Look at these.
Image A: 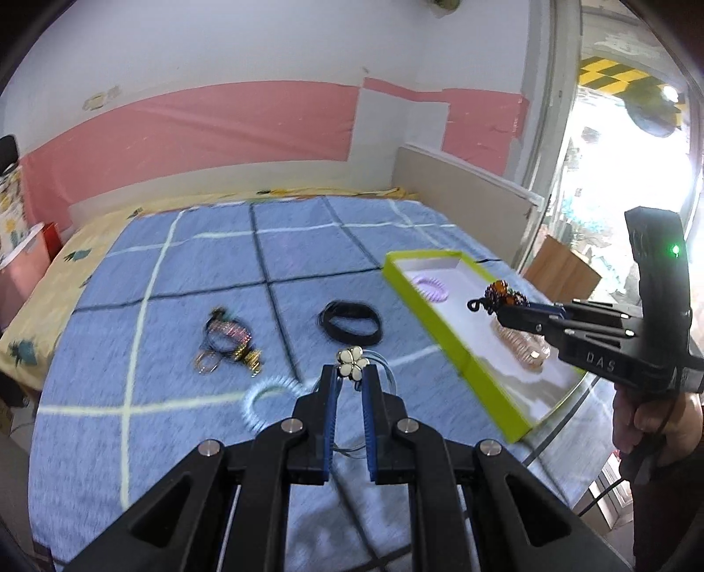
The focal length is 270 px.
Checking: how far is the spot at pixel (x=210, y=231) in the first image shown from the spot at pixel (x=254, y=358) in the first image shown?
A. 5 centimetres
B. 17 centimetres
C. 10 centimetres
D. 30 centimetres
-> D
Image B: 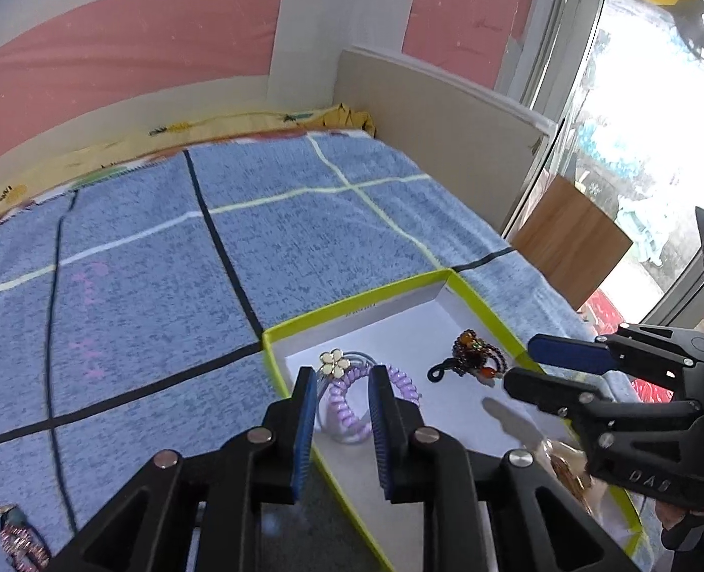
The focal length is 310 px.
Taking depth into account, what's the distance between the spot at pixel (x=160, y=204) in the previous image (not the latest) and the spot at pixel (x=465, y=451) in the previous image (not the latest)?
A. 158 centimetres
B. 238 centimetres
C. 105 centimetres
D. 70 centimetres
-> A
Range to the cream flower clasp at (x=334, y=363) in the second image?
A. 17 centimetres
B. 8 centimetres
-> A
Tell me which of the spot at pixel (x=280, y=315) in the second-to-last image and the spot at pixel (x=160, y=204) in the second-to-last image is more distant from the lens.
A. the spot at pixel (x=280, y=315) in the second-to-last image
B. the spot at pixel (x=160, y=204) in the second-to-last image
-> B
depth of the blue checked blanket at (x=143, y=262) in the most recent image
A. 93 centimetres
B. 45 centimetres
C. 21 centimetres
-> C
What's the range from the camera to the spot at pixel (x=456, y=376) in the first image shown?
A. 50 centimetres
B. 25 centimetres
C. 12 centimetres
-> B
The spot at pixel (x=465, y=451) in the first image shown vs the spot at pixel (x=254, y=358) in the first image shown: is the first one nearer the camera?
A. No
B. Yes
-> B
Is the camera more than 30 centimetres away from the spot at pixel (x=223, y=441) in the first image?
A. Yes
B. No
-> B
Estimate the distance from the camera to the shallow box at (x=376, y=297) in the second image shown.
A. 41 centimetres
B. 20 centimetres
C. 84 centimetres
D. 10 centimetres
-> B
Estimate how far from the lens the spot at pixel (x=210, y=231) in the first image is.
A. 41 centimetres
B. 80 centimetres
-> A
